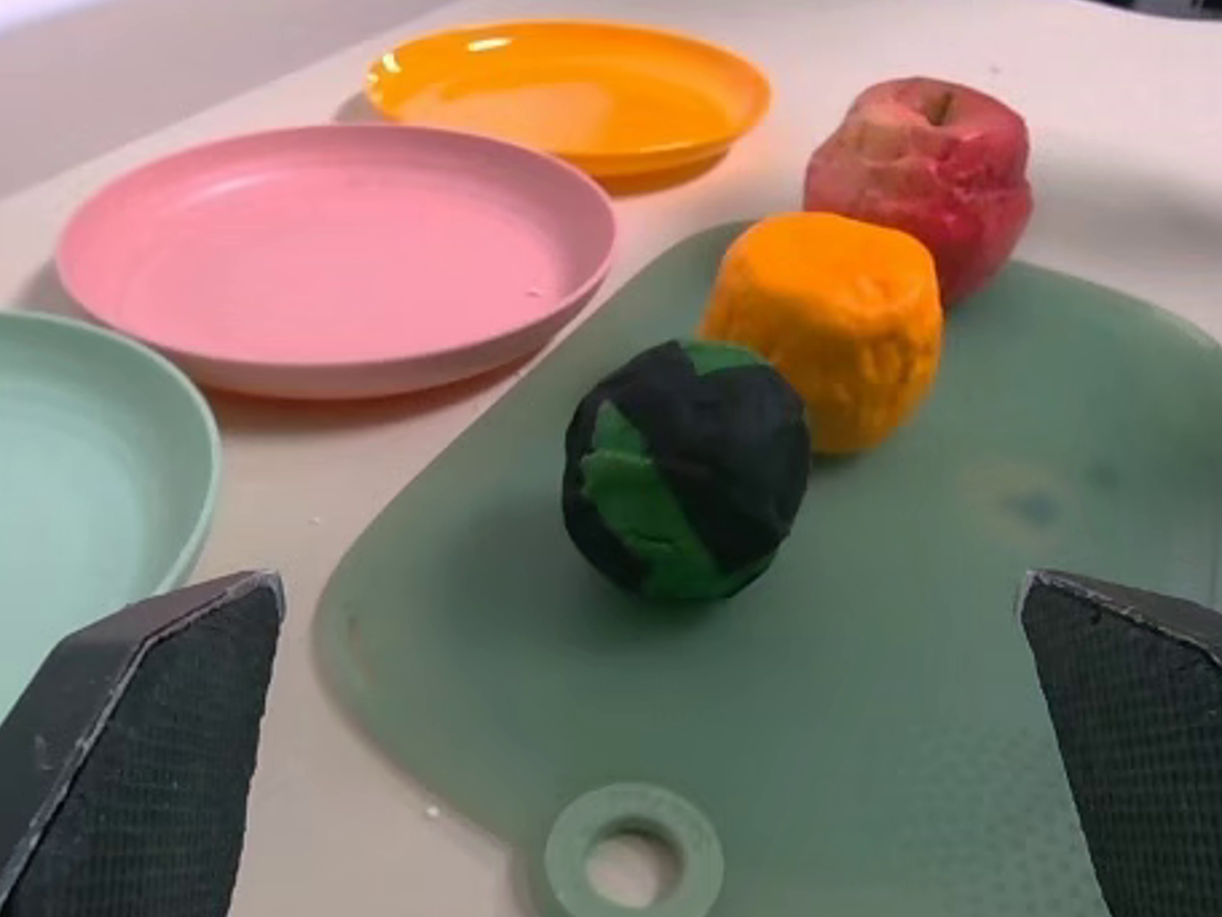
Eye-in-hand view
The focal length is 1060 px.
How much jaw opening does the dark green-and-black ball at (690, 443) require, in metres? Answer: 0.055 metres
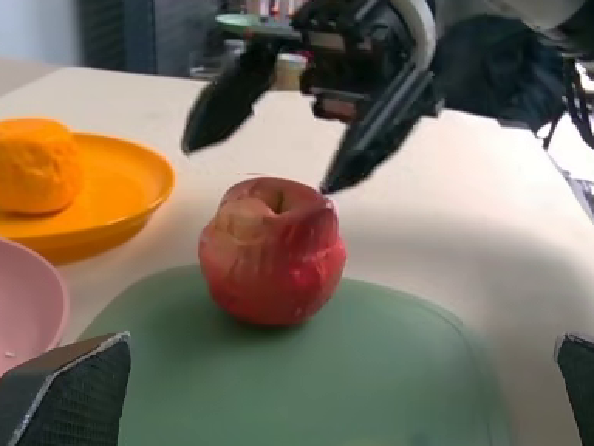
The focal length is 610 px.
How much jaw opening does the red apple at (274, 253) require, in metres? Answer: 0.070 metres
